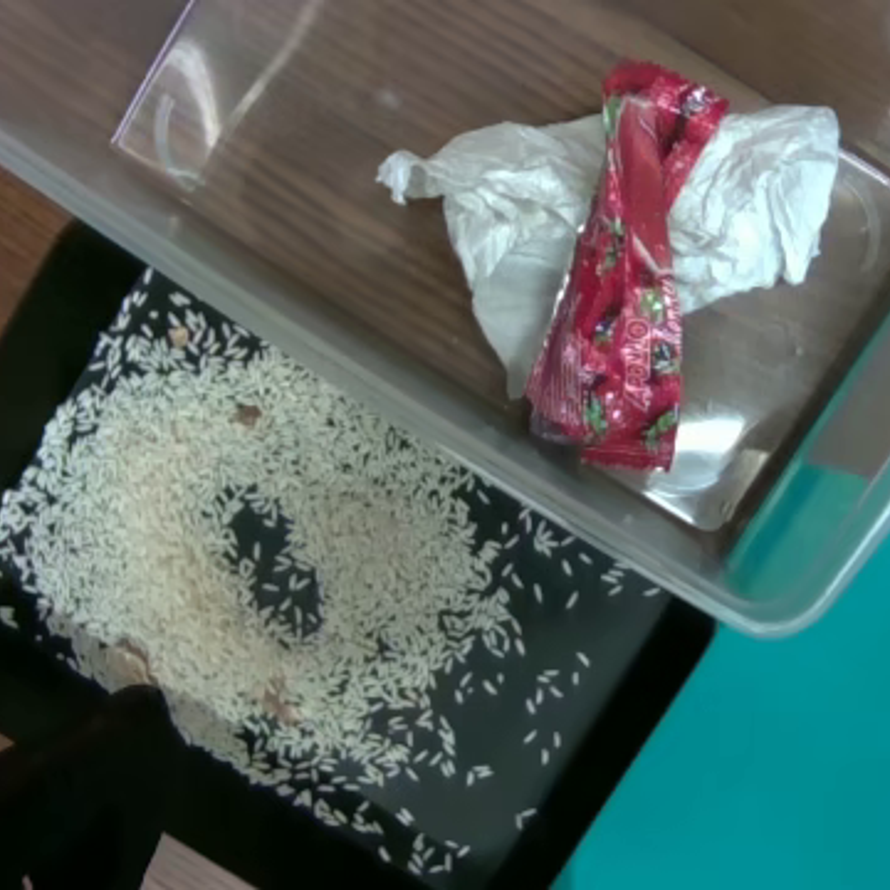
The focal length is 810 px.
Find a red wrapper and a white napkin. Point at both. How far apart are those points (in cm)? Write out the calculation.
Red wrapper: at (606, 369), depth ~ 26.8 cm
White napkin: at (515, 174), depth ~ 26.0 cm
Difference in the image plane ~ 6.9 cm
Depth difference = 26.8 - 26.0 = 0.8 cm
Straight-line distance = sqrt(difference in the image plane**2 + depth difference**2) = sqrt(6.9**2 + 0.8**2) = 6.9 cm
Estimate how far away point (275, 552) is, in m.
0.319
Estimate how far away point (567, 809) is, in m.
0.320
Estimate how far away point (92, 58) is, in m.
0.286
